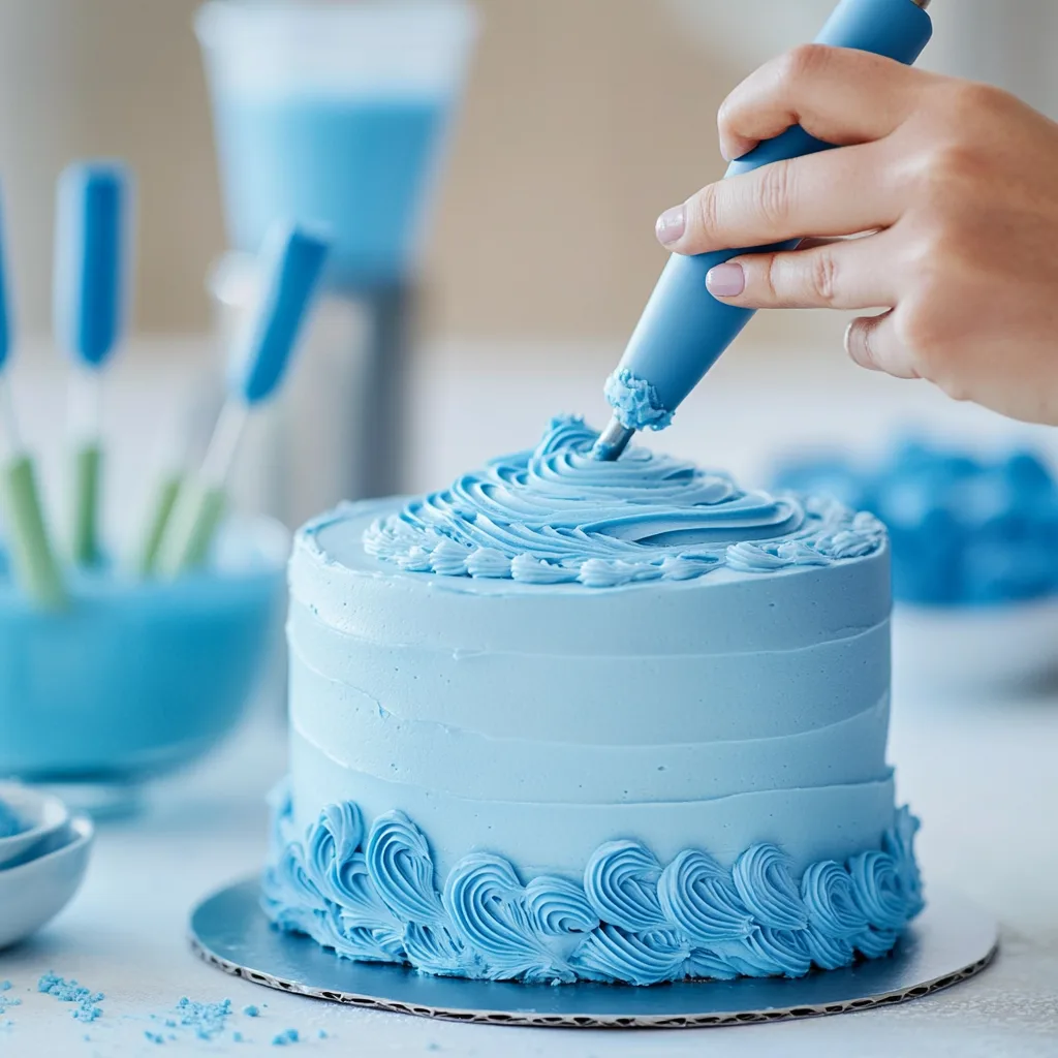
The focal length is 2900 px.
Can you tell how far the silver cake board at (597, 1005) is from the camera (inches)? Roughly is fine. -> 28 inches
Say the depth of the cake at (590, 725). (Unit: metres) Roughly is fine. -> 0.72 metres
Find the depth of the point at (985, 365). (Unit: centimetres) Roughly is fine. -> 71 centimetres
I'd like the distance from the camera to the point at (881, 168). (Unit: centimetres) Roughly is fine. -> 71 centimetres
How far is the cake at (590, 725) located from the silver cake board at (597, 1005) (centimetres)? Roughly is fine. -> 7 centimetres
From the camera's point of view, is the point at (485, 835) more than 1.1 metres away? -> No
